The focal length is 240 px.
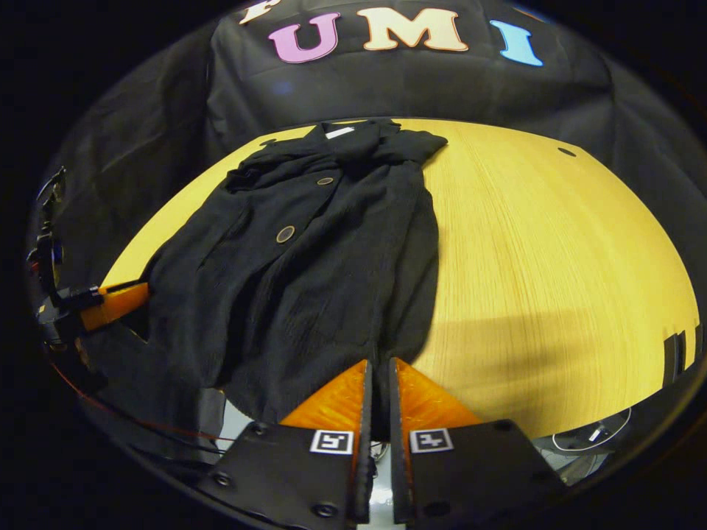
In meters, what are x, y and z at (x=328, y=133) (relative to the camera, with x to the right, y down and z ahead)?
(-0.067, -0.356, 0.499)

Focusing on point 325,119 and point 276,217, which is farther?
point 325,119

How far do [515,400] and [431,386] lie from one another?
0.06 meters

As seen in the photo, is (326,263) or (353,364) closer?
(353,364)

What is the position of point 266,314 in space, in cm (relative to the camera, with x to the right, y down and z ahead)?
(-6.4, 3.9, 16.4)

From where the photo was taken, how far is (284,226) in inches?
9.21

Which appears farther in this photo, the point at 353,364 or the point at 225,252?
the point at 225,252

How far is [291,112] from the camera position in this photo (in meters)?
0.78

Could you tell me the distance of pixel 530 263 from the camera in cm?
16.6

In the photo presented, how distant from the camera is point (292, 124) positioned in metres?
0.83

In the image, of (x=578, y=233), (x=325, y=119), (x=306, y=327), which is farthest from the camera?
(x=325, y=119)

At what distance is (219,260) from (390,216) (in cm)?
17.0

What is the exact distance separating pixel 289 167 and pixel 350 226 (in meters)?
0.18

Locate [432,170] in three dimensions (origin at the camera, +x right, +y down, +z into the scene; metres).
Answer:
(0.104, -0.150, 0.298)

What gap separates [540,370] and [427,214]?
0.18 meters

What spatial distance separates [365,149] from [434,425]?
0.32m

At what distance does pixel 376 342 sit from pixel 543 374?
11.5 cm

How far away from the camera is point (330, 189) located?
10.62 inches

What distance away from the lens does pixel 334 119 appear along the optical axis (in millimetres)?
789

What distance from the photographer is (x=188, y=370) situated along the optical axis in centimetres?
13.7

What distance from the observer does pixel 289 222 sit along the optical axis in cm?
23.6

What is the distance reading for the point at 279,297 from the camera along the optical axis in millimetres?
175

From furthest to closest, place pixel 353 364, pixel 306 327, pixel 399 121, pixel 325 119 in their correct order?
pixel 325 119, pixel 399 121, pixel 306 327, pixel 353 364
